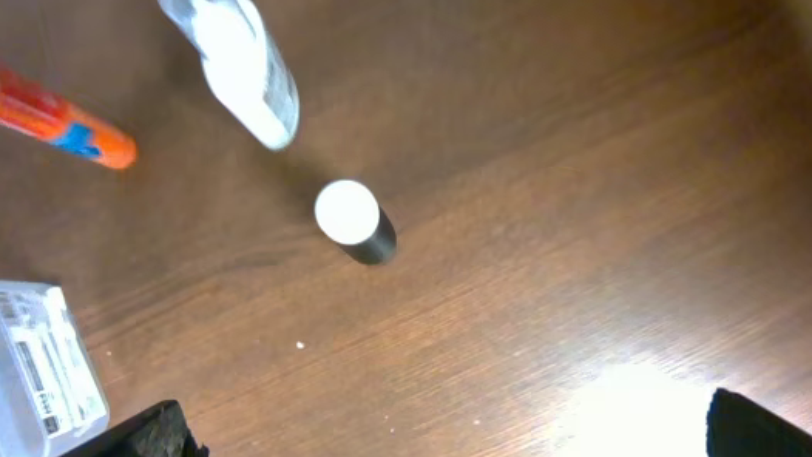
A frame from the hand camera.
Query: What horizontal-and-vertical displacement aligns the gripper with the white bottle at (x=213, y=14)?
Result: Left by 10.1 cm, then up by 7.3 cm
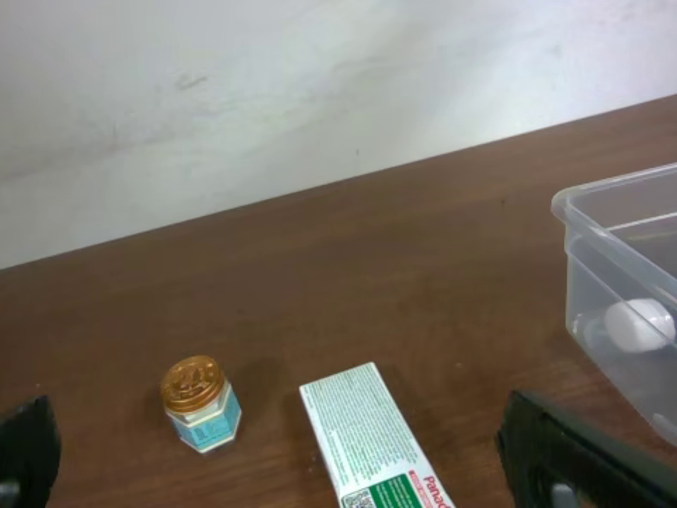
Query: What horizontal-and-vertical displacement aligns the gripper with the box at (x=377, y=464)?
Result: Right by 4.8 cm, then down by 12.2 cm
